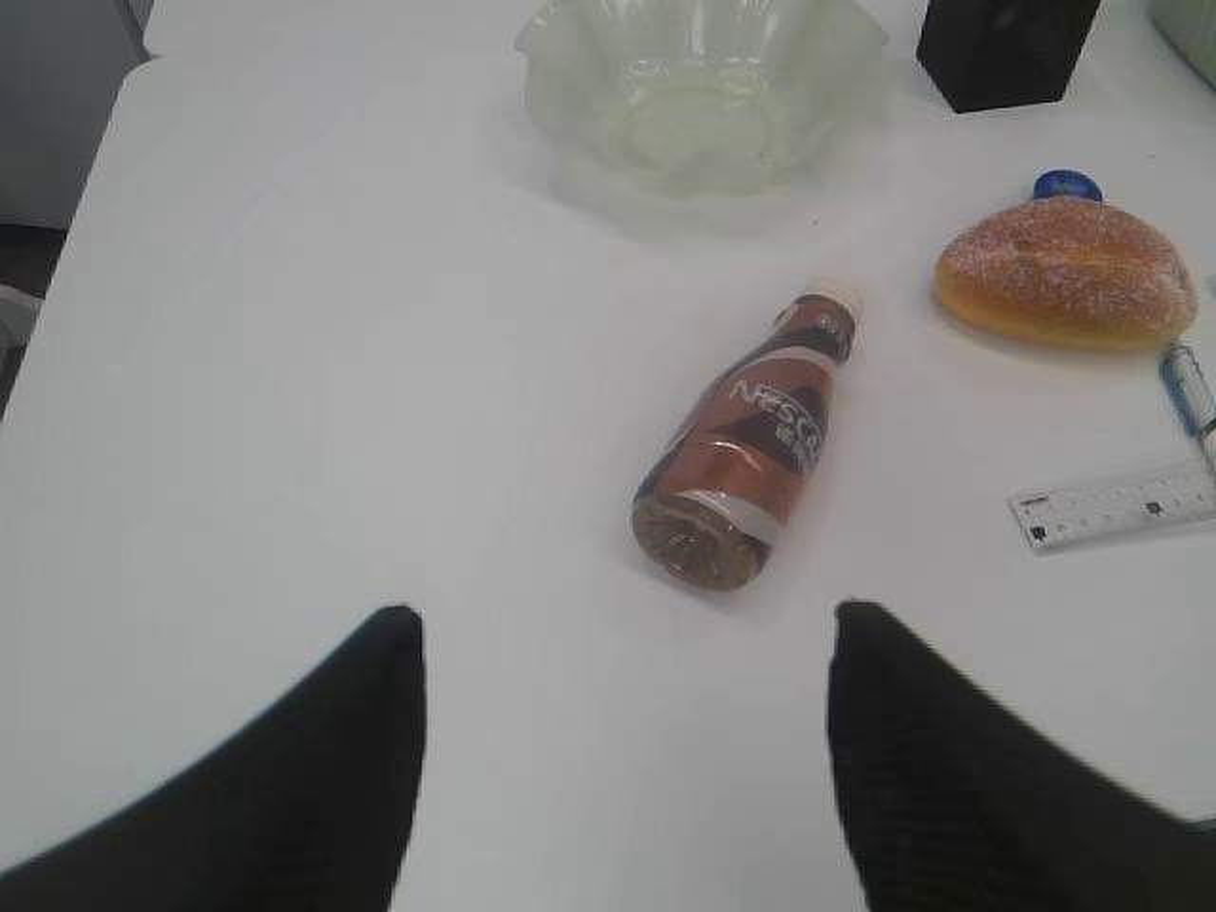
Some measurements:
Input: Estimate the brown coffee bottle's real width, not how big it looks in the image. Answer in a sentence.
Output: The true width of the brown coffee bottle is 2.1 in.
Input: depth from camera for the brown coffee bottle
Answer in a sentence.
Output: The z-distance from the camera to the brown coffee bottle is 13.6 in.
